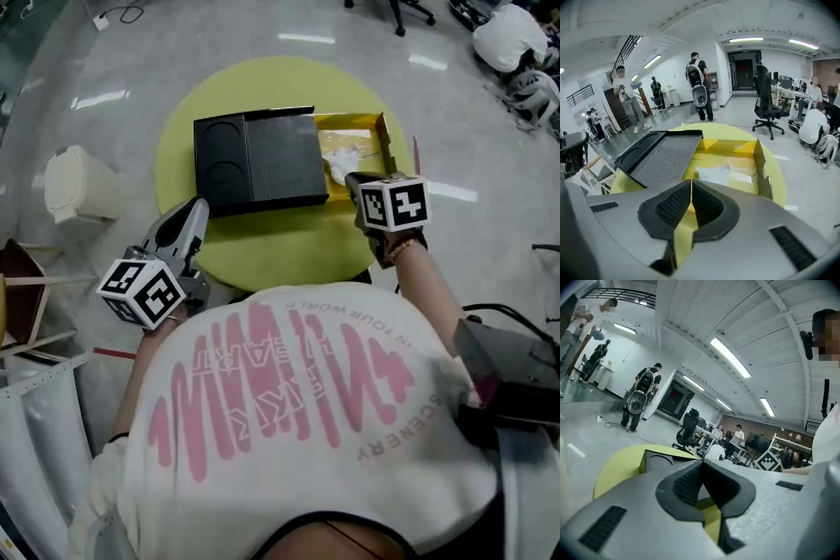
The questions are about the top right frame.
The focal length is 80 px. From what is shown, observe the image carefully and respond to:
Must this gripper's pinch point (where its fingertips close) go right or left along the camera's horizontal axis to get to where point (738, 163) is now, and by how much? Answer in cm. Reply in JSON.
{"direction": "right", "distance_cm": 12.4}

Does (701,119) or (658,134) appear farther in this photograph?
(701,119)

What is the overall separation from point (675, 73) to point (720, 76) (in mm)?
2008

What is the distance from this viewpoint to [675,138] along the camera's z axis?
268mm

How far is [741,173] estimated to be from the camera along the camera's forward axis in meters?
0.193

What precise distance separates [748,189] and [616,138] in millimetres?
3426

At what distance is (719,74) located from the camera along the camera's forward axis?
231.8cm

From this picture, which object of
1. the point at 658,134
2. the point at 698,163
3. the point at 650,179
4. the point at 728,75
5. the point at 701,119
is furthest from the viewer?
the point at 728,75

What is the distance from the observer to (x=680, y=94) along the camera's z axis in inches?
134.66

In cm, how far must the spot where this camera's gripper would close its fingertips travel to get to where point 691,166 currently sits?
13.1

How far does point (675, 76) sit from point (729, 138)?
4.037m

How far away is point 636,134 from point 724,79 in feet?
11.850

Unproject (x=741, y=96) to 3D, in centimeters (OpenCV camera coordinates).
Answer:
(231.1, -234.3, 399.1)

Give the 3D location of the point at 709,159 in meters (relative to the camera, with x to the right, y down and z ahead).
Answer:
(0.030, 0.059, 0.249)

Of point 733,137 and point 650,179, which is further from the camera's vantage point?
point 733,137

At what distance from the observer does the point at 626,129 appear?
2.382m

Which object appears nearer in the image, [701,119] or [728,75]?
[701,119]

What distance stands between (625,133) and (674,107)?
2204 millimetres

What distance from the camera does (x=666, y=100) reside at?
3672 mm

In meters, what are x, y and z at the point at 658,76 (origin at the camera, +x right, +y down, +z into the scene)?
(-2.021, -3.221, 3.245)

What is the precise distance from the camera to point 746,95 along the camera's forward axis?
3.927 metres

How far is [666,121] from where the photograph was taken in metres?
2.082

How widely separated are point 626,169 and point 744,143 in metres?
0.335

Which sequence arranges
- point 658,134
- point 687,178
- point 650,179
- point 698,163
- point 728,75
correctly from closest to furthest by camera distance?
1. point 650,179
2. point 687,178
3. point 698,163
4. point 658,134
5. point 728,75

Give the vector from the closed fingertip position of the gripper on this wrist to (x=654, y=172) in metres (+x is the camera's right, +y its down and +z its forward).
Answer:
(-0.085, 0.023, 0.060)

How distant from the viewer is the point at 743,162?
0.216 meters

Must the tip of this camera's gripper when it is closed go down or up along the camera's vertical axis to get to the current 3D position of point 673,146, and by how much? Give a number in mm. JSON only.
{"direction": "up", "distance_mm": 32}
